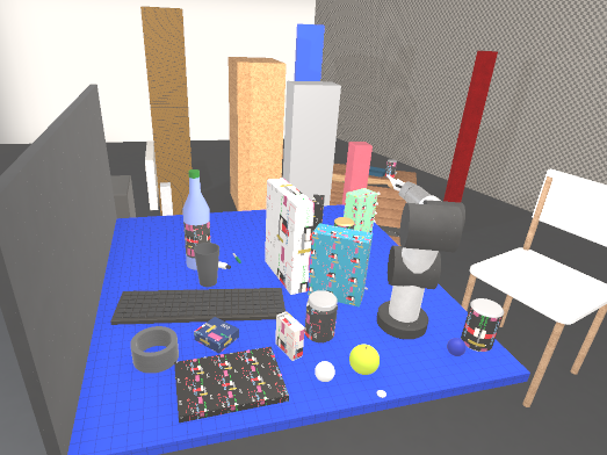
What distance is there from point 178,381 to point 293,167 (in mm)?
1895

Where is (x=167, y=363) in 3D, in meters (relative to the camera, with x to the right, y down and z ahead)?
(-0.294, 0.295, 0.908)

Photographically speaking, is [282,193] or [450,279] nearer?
[282,193]

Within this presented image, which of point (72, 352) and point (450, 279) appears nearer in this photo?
point (72, 352)

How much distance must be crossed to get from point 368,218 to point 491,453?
971 mm

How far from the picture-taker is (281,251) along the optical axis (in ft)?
3.99

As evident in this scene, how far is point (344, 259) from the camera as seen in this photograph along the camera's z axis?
1.12m

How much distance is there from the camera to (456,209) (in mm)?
891

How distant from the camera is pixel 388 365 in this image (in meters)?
0.97

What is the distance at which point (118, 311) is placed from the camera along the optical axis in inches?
41.48

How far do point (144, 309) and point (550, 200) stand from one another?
1761 mm

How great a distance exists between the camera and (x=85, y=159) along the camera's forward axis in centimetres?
108.6

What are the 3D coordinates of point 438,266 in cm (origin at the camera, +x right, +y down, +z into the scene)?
(30.9, 9.0, 99.0)

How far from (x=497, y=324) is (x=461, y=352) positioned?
4.18 inches

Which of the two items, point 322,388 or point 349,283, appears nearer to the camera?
point 322,388

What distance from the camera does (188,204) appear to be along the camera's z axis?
1.21 meters

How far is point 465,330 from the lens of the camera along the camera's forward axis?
1.04 metres
